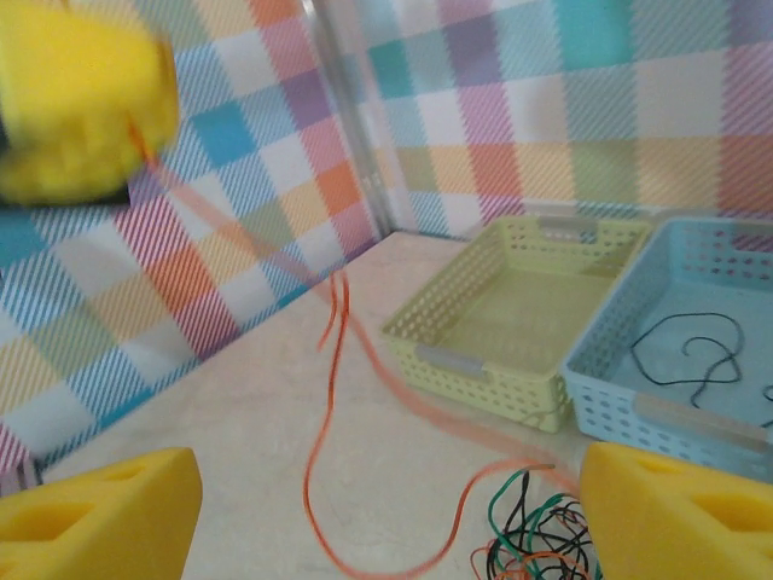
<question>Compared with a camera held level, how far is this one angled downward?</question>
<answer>29 degrees.</answer>
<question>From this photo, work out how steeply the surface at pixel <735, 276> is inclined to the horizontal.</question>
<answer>83 degrees.</answer>
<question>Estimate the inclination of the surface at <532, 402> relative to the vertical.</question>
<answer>3 degrees.</answer>
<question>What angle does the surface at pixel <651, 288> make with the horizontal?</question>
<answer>86 degrees.</answer>
